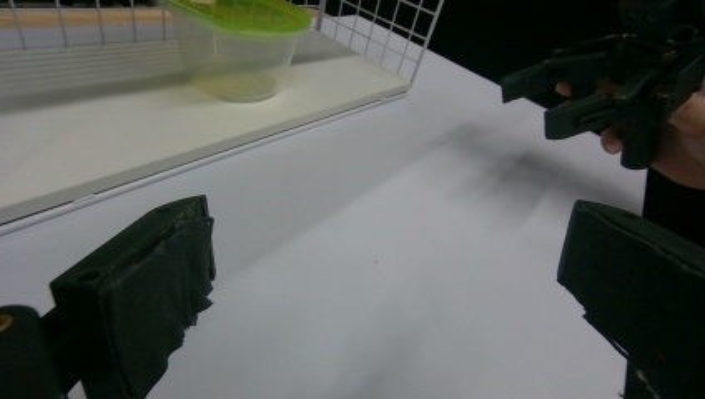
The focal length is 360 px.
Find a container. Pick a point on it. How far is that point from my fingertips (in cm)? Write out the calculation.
Where the fingertips would meet: at (383, 223), depth ≈ 11.4 cm
Container: at (238, 35), depth ≈ 23.5 cm
Forward = object depth − fingertip depth = 23.5 − 11.4 = 12.1 cm
Right of the fingertips ≈ -8.4 cm
Down from the fingertips ≈ -11.5 cm
Straight-line distance = √(forward² + right² + down²) = √(12.1² + (-8.4)² + (-11.5)²) = 18.7 cm
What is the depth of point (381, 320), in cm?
18.6
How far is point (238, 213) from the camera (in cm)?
21.6
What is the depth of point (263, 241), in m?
0.205
